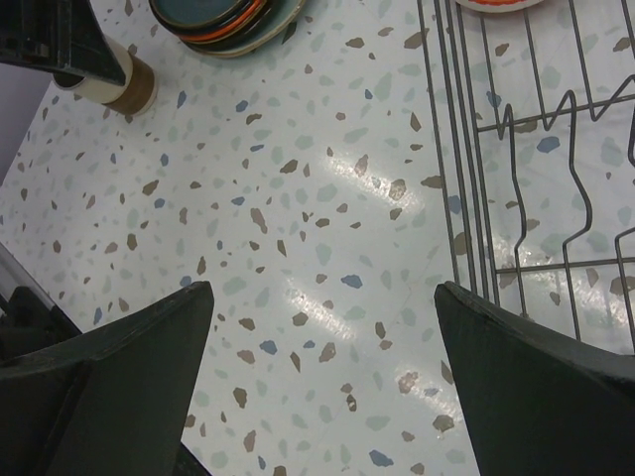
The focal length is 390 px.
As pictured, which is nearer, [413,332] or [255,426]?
[413,332]

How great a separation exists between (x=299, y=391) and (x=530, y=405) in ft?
0.961

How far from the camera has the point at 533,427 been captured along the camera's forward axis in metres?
0.080

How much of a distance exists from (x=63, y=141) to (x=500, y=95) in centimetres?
54.7

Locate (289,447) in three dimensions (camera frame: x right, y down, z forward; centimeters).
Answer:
(-3.2, 18.2, 34.6)

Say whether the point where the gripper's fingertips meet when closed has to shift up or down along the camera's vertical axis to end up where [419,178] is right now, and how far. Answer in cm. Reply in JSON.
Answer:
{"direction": "up", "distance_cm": 7.3}

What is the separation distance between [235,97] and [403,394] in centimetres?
33.9

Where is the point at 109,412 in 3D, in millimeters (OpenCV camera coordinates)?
(-45, 35, 81)

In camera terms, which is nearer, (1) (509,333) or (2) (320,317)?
(1) (509,333)

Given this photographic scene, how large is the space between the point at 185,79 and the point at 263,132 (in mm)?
138

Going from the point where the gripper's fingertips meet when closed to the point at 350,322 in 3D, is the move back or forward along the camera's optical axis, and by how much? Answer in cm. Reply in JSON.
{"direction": "forward", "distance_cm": 18.9}

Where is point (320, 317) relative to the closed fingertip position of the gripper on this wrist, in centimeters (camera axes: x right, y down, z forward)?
(-0.3, 4.8, 20.0)

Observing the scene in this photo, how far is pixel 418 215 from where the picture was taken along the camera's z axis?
0.327 metres

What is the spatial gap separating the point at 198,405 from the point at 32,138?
0.466 m

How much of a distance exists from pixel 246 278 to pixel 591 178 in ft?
0.991

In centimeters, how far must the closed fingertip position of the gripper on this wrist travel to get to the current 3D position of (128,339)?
7.5

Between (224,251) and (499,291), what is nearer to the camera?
(499,291)

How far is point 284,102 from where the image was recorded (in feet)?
1.294

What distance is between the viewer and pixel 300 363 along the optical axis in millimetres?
352

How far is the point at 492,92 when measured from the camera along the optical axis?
31.5cm

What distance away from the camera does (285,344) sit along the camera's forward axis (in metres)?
0.360

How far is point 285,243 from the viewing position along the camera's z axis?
1.225 ft

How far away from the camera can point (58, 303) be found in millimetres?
491

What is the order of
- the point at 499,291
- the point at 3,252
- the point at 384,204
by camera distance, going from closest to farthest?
the point at 499,291
the point at 384,204
the point at 3,252

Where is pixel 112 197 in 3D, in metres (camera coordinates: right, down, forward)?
(-0.261, -0.057, 0.476)

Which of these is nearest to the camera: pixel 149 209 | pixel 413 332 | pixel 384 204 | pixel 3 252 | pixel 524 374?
pixel 524 374

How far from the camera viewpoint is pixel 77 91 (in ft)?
1.346
